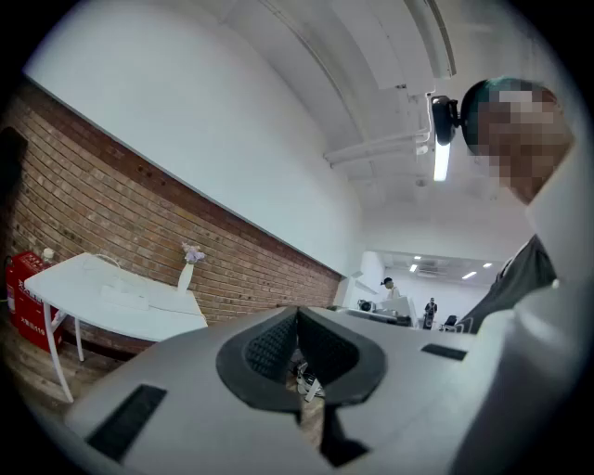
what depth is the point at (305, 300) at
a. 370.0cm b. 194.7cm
b.
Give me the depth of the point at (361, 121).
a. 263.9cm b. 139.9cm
b.
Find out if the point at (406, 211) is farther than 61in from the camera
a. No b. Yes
b.
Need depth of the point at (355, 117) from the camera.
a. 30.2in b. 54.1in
b.
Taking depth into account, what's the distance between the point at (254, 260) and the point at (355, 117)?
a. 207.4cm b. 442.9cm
a.
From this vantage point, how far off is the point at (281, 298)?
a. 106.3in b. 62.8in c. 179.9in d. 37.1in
b.
